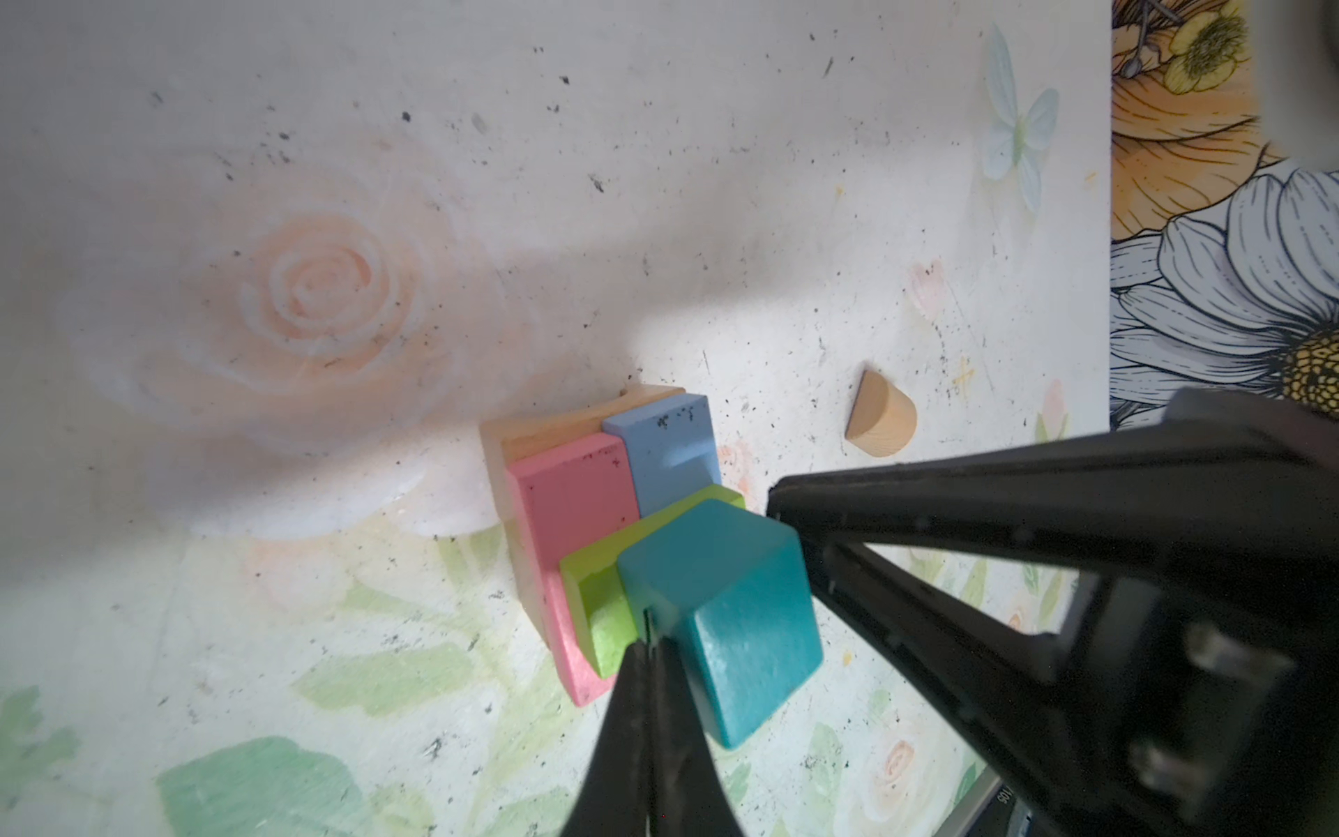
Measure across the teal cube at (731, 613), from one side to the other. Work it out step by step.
True span ≈ 2.9 cm
Opposite edges: (680, 648), (803, 566)
Apparent span = √((803 − 680)² + (648 − 566)²) = 148 px
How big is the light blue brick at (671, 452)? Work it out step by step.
True span ≈ 2.7 cm
Opposite edges: (650, 404), (690, 494)
Apparent span = √((690 − 650)² + (494 − 404)²) = 98 px
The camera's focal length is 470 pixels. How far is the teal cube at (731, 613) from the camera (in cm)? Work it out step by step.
Distance from the camera = focal length × true span ÷ apparent span = 470 × 2.9 ÷ 148 = 9.2 cm
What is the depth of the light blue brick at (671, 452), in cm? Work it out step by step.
Distance from the camera = focal length × true span ÷ apparent span = 470 × 2.7 ÷ 98 = 12.9 cm
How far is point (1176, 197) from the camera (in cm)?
43.1
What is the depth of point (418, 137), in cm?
13.3
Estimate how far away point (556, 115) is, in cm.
15.2
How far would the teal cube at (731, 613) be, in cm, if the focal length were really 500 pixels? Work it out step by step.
Distance from the camera = focal length × true span ÷ apparent span = 500 × 2.9 ÷ 148 = 9.8 cm
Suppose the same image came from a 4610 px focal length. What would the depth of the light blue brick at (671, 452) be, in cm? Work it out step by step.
Distance from the camera = focal length × true span ÷ apparent span = 4610 × 2.7 ÷ 98 = 127.0 cm
